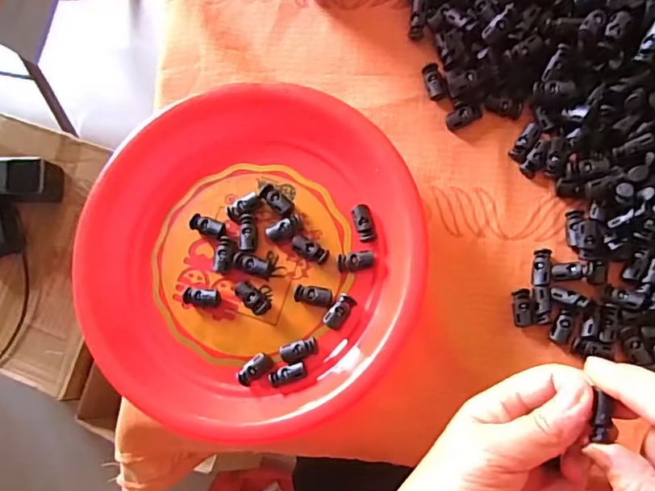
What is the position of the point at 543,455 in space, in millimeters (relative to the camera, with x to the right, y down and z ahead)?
(104, 102, 235)

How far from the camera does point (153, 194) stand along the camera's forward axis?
42.7 centimetres

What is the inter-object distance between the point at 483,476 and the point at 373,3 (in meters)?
0.38

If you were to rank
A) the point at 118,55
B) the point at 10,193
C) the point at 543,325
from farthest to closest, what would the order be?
the point at 118,55
the point at 10,193
the point at 543,325

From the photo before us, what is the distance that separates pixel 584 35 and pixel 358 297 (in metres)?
0.24

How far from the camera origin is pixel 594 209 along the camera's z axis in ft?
1.23

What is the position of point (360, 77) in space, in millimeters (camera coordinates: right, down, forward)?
(28, -131, 443)

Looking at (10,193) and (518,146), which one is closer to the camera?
(518,146)

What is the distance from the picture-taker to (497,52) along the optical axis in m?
0.40

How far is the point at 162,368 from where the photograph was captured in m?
0.39

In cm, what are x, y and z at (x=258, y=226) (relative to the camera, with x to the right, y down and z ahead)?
(-5.1, -1.1, 40.4)

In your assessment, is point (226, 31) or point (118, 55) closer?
point (226, 31)

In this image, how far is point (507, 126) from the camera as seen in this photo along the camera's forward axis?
1.338 ft

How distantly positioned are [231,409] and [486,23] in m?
0.34

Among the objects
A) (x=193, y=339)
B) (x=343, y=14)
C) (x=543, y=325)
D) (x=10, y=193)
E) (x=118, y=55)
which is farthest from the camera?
(x=118, y=55)

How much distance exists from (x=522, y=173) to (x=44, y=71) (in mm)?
962

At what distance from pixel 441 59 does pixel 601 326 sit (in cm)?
23.6

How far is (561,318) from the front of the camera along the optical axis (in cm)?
35.7

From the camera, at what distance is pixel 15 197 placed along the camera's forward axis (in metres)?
0.84

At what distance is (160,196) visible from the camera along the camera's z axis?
1.406 feet

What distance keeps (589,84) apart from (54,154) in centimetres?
77.6

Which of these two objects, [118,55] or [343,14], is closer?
[343,14]

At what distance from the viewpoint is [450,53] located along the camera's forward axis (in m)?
0.42
